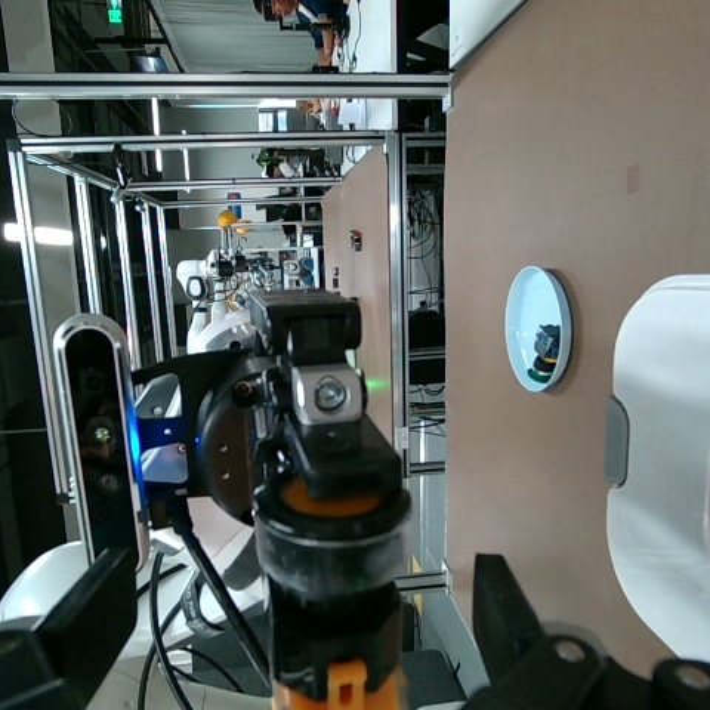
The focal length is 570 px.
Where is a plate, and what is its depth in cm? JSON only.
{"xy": [539, 329], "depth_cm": 81.4}
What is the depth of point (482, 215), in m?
1.048
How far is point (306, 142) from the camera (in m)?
1.909
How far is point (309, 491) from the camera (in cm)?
15.0
